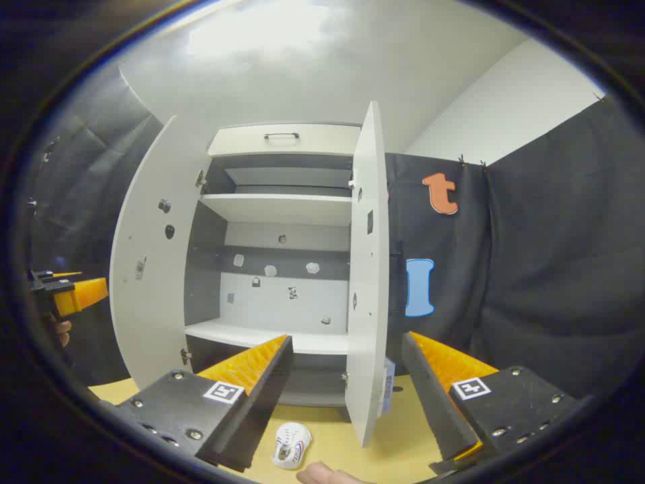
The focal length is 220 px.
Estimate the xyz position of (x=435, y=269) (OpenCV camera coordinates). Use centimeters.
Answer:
(55.2, 15.5, 94.2)

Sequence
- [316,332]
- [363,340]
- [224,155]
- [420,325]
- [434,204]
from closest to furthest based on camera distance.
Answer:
[363,340]
[224,155]
[316,332]
[420,325]
[434,204]

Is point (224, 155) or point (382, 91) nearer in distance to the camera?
point (224, 155)

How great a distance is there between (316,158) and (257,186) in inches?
12.93

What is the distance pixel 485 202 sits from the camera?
38.47 inches

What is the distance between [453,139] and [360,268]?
1.916 metres

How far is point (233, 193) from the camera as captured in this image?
0.834 m

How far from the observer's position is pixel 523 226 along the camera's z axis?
703mm

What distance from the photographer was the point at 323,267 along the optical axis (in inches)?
31.38

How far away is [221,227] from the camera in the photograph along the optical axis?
0.775m

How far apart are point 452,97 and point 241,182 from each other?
7.662ft

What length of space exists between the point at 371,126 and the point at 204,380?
451 mm

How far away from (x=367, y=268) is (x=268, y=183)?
26.30 inches

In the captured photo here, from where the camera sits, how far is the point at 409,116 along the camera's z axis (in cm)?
195.3

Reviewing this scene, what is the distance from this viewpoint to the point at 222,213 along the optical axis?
0.737m

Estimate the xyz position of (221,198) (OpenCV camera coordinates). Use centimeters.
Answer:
(-31.5, -15.1, 60.2)

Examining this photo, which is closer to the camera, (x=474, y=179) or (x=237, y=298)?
(x=237, y=298)

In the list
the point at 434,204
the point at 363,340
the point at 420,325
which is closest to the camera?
the point at 363,340

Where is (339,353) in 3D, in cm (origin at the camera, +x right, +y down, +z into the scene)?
(3.5, 30.8, 46.1)

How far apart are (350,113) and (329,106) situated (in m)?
0.247

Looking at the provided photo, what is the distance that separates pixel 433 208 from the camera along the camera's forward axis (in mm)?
1010

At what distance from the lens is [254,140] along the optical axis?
63.1 cm

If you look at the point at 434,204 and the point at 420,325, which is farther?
the point at 434,204
